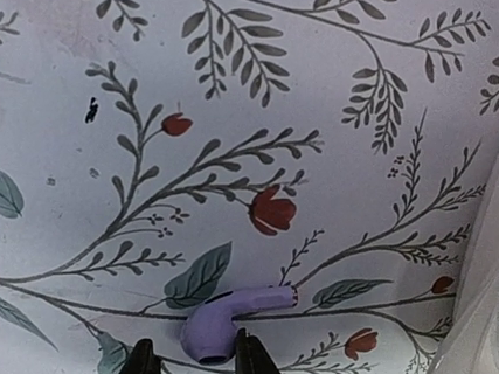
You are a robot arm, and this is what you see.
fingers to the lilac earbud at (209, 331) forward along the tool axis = 5mm
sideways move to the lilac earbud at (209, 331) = right by 3mm
